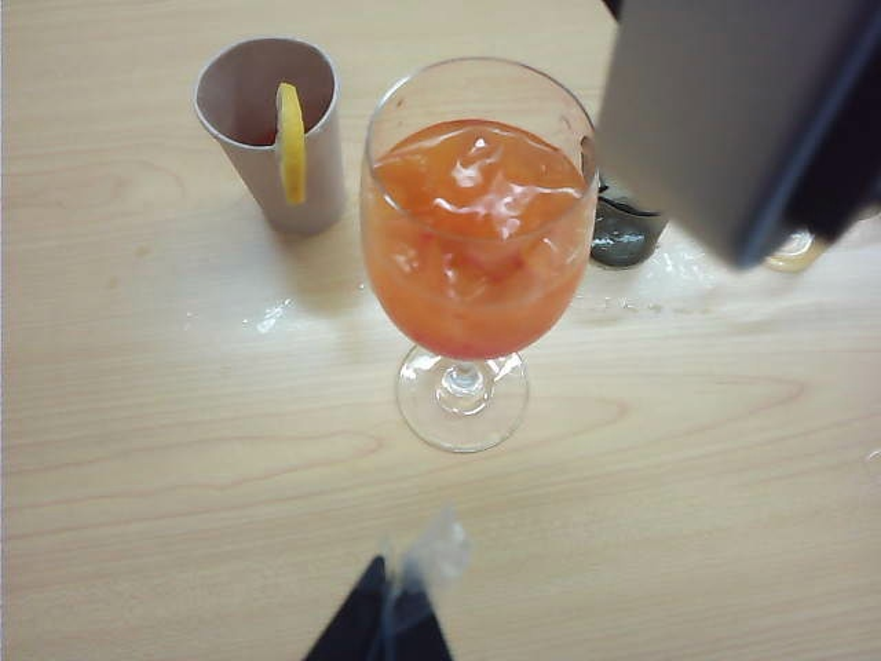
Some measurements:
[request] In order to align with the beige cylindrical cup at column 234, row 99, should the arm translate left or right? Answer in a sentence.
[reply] Pretty sure it's left.
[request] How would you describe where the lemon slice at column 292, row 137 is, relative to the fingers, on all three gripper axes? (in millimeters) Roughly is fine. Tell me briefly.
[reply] Roughly 63 mm left, 21 mm up and 218 mm forward.
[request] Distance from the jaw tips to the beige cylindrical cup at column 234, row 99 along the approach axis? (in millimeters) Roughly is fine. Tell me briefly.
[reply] 297 mm from the fingertips.
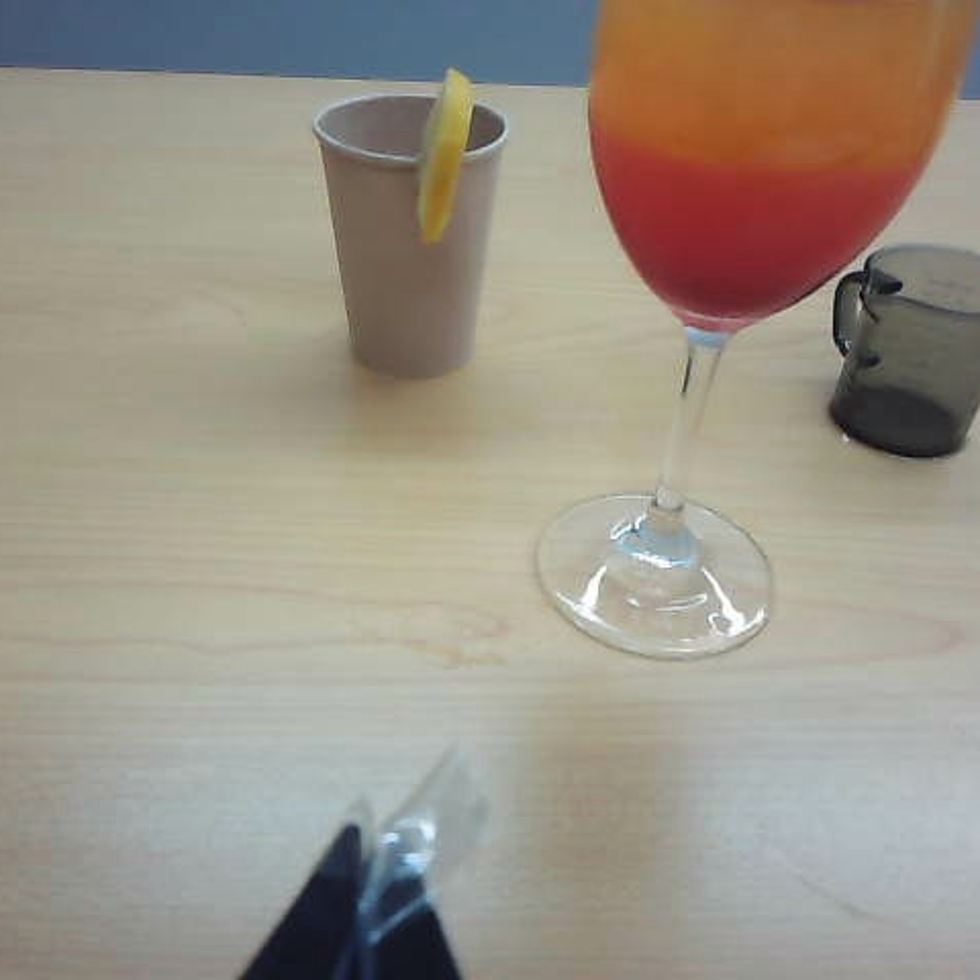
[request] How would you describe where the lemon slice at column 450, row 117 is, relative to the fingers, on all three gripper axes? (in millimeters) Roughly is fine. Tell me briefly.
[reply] Roughly 4 mm right, 42 mm up and 243 mm forward.
